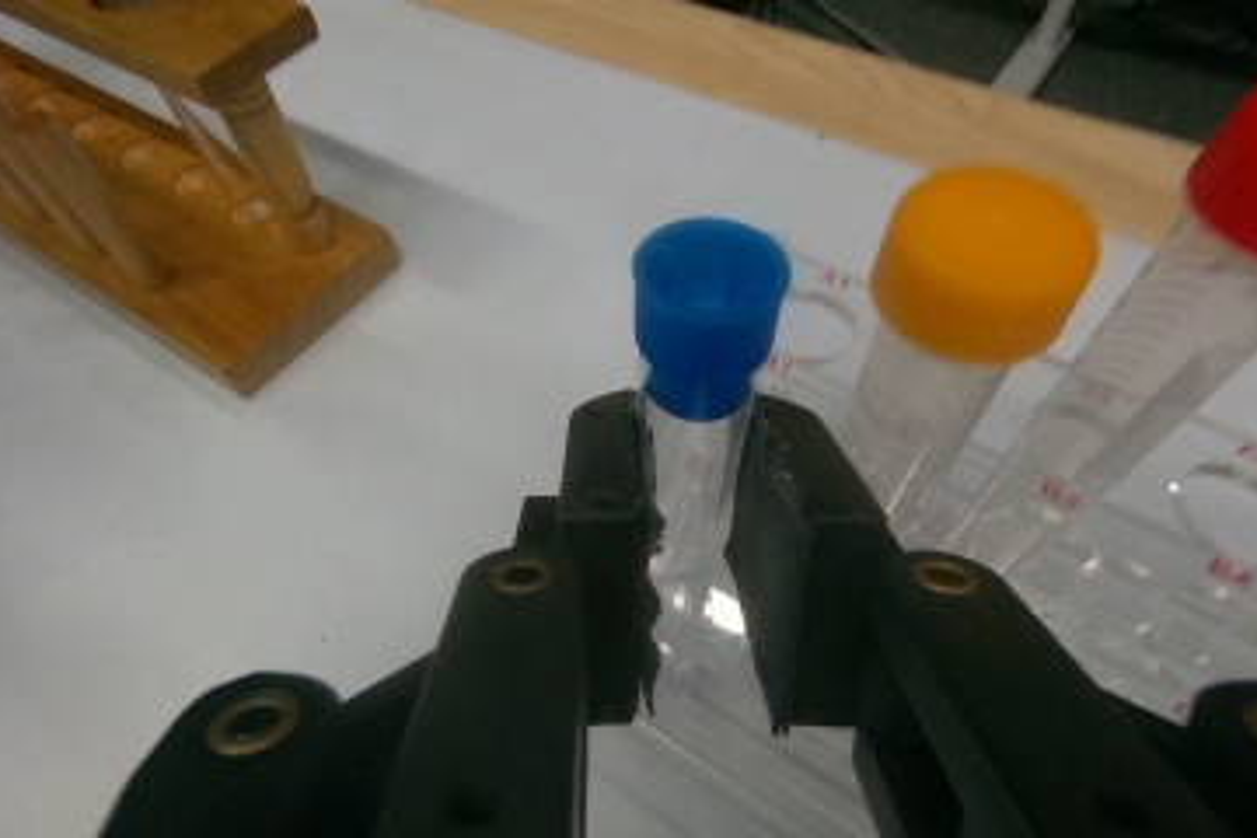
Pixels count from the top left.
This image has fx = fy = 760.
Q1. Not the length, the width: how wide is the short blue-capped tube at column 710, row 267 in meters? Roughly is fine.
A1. 0.01 metres

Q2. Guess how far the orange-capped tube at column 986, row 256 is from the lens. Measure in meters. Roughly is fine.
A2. 0.08 metres

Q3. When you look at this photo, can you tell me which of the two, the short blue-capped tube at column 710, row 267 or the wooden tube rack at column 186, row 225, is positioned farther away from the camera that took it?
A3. the wooden tube rack

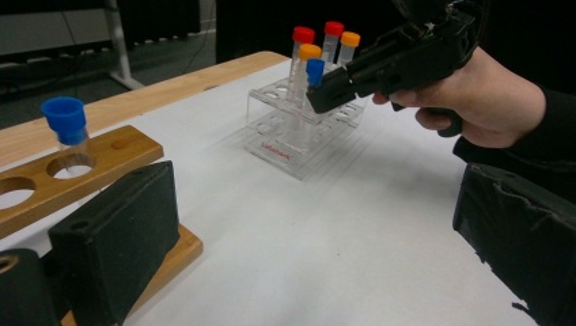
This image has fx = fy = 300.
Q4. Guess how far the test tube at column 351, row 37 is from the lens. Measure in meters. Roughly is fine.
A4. 0.34 metres

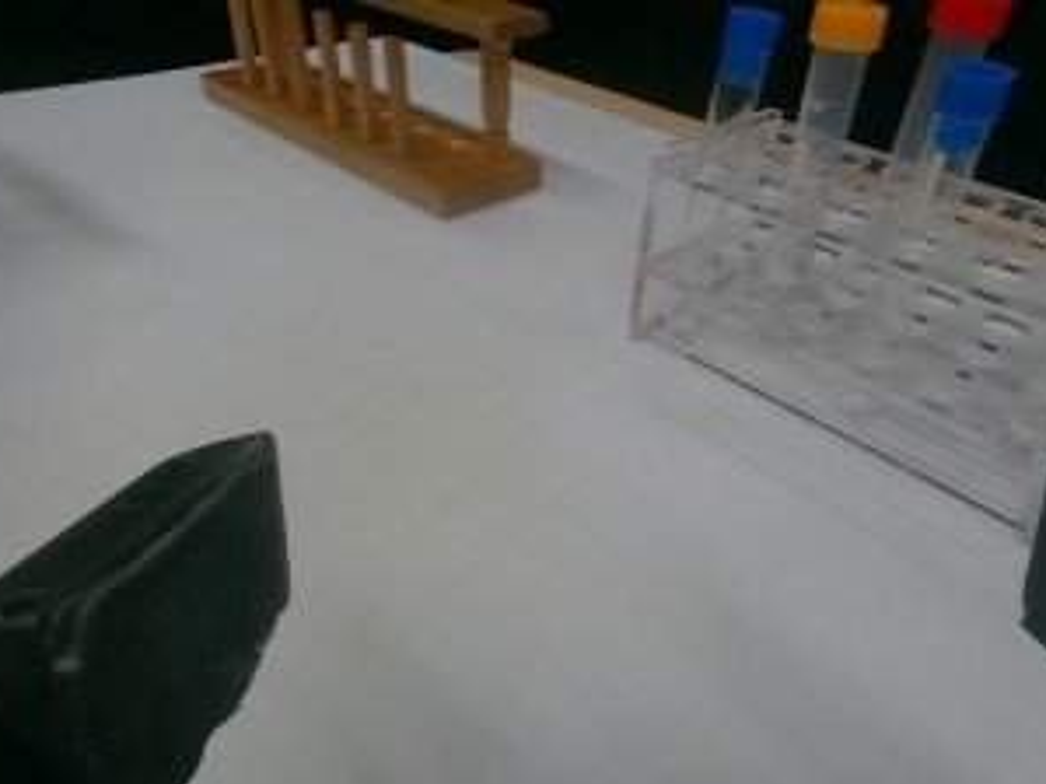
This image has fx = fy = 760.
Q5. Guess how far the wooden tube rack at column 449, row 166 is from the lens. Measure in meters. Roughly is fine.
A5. 0.38 metres

